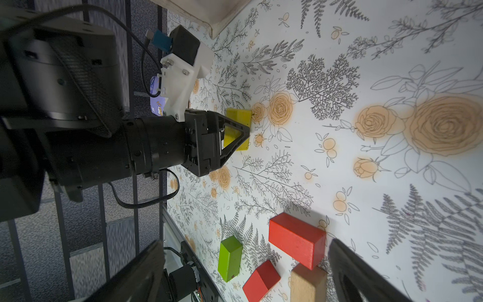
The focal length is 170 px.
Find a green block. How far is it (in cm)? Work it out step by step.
Position in the image: (230, 247)
Opposite edges: (219, 257), (240, 260)
Apparent size = sqrt((240 - 219)^2 + (260 - 257)^2) = 21 px
Physical size: about 4.0 cm
Distance from the camera = focal length * physical size / apparent size = 170 * 4.0 / 21 = 32.4 cm
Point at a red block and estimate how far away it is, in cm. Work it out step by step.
Position in the image: (294, 236)
Opposite edges: (287, 253), (306, 223)
Apparent size = sqrt((306 - 287)^2 + (253 - 223)^2) = 36 px
Physical size: about 4.0 cm
Distance from the camera = focal length * physical size / apparent size = 170 * 4.0 / 36 = 18.9 cm
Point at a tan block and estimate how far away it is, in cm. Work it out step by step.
Position in the image: (307, 281)
Opposite edges: (290, 282), (326, 284)
Apparent size = sqrt((326 - 290)^2 + (284 - 282)^2) = 36 px
Physical size: about 3.8 cm
Distance from the camera = focal length * physical size / apparent size = 170 * 3.8 / 36 = 17.9 cm
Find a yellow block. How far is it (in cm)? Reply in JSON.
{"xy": [240, 115], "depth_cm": 25.3}
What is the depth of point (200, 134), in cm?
17.1
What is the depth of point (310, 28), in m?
0.19
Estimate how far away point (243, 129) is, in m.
0.24
